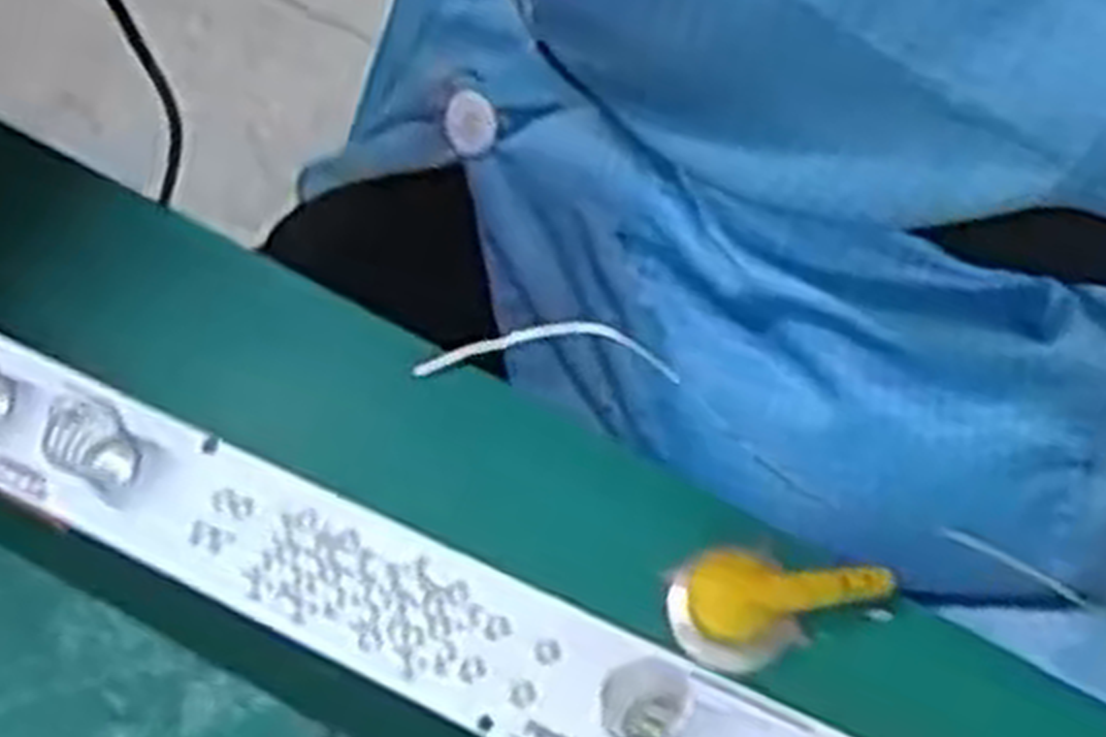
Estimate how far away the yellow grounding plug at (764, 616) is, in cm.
28.1
